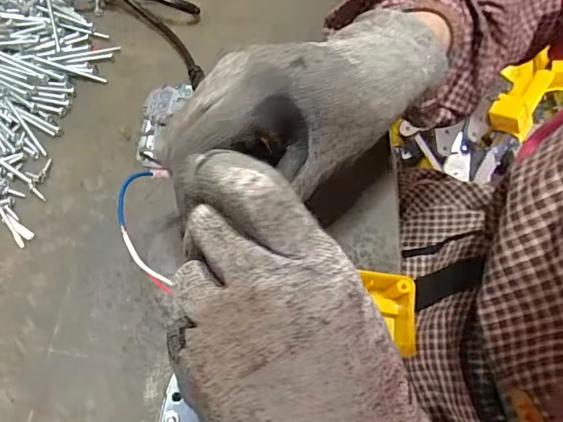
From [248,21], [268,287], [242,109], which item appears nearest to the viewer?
[268,287]

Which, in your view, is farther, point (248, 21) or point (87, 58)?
point (248, 21)

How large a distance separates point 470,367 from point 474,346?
16 millimetres

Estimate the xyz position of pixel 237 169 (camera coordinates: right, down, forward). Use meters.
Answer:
(-0.016, -0.014, 0.152)

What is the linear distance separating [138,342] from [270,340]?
0.428ft

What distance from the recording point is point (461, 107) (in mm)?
305

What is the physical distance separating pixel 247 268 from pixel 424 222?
1.211 ft

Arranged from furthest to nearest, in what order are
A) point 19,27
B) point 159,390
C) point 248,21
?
point 248,21
point 19,27
point 159,390

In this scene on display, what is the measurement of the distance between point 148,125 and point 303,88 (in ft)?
0.532

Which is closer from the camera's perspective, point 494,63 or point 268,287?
point 268,287

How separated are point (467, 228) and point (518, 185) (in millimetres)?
185

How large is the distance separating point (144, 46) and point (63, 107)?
0.086 m

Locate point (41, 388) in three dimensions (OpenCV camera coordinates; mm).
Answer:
(-131, 97, 228)

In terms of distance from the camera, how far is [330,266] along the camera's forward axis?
6.09 inches

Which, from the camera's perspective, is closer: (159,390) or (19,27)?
(159,390)

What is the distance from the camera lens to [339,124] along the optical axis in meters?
0.209

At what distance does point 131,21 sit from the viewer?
362 mm

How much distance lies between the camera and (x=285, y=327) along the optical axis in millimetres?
147

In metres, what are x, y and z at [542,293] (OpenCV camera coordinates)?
(0.139, 0.046, 0.285)

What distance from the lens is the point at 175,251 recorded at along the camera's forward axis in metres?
0.279

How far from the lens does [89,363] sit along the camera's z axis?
0.238 m

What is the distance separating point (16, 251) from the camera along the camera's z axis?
0.847ft

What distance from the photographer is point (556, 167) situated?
0.279m
